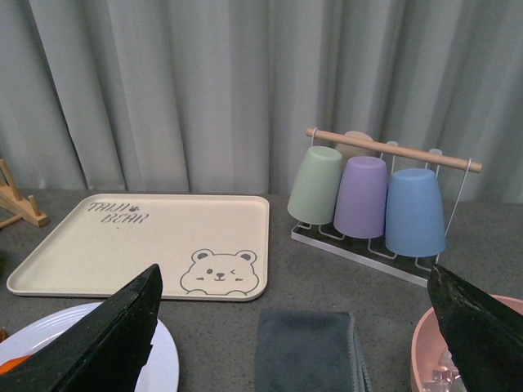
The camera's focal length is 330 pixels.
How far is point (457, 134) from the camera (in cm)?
66.9
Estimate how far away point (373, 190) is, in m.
0.460
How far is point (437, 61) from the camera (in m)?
0.570
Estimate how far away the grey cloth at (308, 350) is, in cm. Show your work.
Actual size ≈ 12.2 cm
Edges: (256, 350), (360, 350)
Size in the image = 360 - 256 = 104 px
Distance from the camera = focal length · actual size / size in the image = 330 · 12.2 / 104 = 38.7 cm
